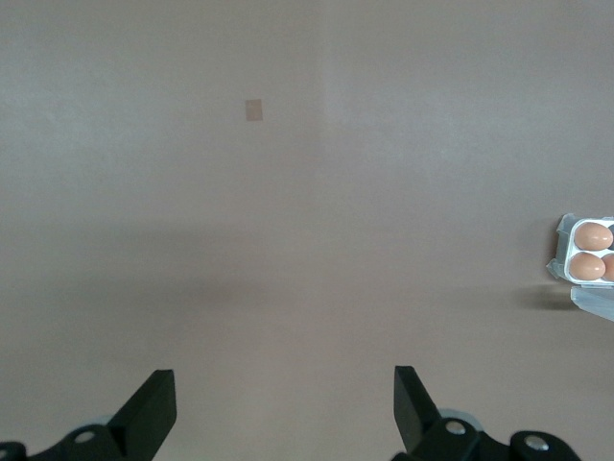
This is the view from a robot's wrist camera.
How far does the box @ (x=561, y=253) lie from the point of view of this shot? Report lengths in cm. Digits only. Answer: 56.7
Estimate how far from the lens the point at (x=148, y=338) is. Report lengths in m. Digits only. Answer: 0.596
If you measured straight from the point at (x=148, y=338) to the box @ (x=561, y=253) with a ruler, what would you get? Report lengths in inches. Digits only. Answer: 26.1
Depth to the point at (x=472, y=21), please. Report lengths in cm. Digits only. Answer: 52.7
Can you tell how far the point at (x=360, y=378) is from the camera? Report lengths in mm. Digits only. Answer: 613
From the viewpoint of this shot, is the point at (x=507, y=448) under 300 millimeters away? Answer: yes
